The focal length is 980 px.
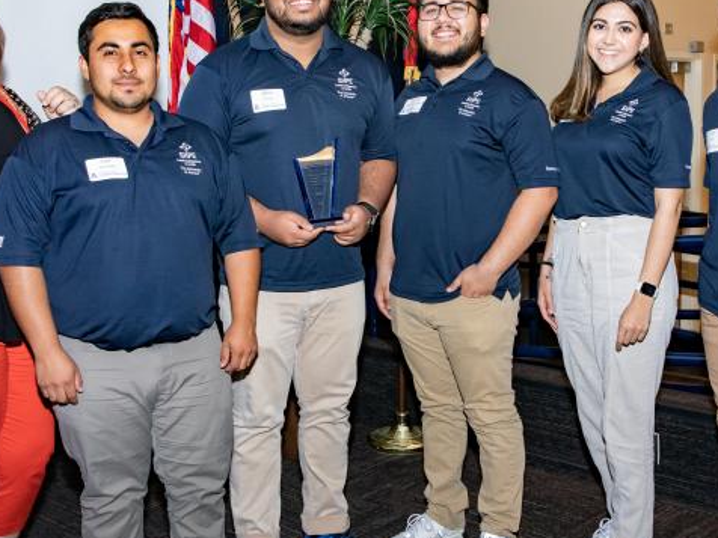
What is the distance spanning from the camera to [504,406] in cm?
282

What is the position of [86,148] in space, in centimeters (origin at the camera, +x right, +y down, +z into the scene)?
(-61, -27, 220)

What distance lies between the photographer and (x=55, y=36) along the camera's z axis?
3738 millimetres

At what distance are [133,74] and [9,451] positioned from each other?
1.00 m

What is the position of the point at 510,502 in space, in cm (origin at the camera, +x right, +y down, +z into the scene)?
(44, 68, 284)

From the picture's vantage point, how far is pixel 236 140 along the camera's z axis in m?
2.64

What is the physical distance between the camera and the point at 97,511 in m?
2.32

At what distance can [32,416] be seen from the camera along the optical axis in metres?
2.46

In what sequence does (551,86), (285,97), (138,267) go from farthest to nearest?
(551,86)
(285,97)
(138,267)

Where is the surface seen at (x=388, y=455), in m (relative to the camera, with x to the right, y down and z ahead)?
(0.12, 0.77, 4.04)

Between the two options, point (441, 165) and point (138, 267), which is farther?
point (441, 165)

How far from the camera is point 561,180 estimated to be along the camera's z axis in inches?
105

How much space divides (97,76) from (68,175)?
0.24 metres

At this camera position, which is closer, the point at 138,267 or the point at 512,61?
the point at 138,267

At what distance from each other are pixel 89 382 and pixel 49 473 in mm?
1821

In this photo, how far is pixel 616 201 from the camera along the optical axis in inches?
100

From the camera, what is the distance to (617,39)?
99.5 inches

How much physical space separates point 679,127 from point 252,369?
1.30 m

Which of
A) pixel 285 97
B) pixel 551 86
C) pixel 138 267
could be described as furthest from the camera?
pixel 551 86

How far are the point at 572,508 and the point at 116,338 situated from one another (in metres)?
1.91

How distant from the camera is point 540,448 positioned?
392cm

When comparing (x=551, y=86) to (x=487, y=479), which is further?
(x=551, y=86)

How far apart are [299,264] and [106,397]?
2.18 feet
